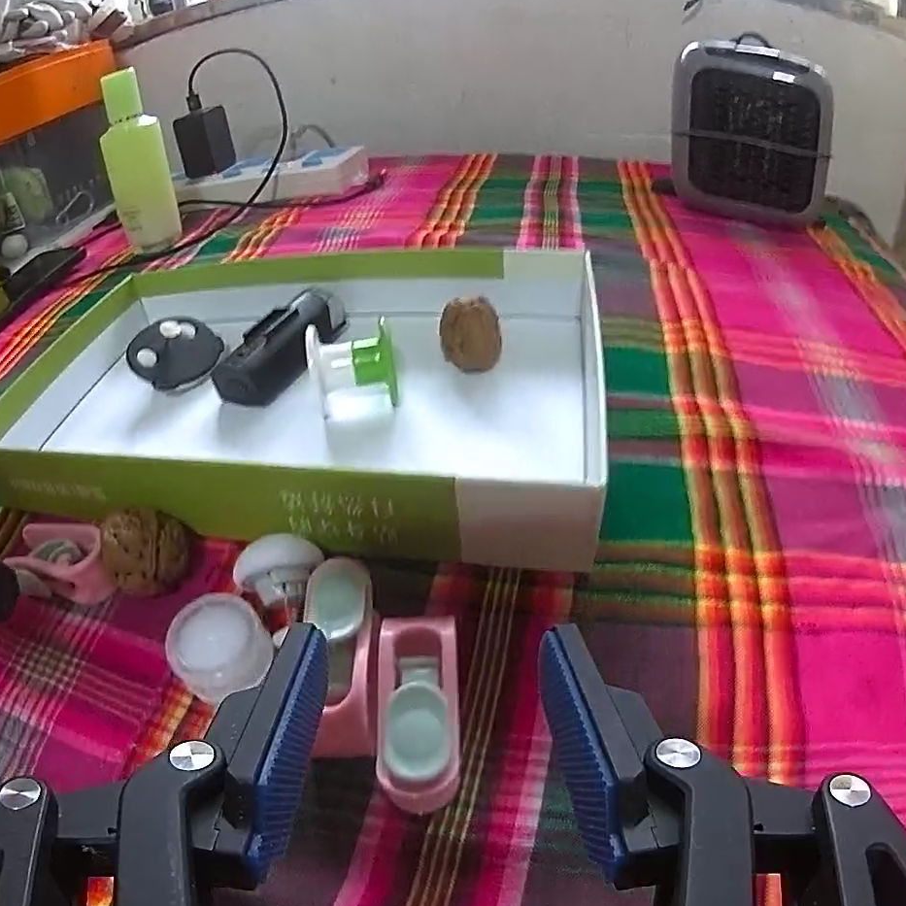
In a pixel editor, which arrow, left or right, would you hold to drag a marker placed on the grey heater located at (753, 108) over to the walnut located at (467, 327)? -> Left
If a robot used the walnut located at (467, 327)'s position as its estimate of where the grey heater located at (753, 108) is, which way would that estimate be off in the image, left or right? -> Left
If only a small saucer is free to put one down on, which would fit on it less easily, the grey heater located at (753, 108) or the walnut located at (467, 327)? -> The grey heater
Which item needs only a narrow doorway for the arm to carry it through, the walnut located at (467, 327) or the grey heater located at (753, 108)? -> The walnut
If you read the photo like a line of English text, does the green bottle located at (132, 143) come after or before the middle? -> Before
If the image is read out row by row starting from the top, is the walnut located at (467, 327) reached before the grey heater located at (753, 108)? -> No
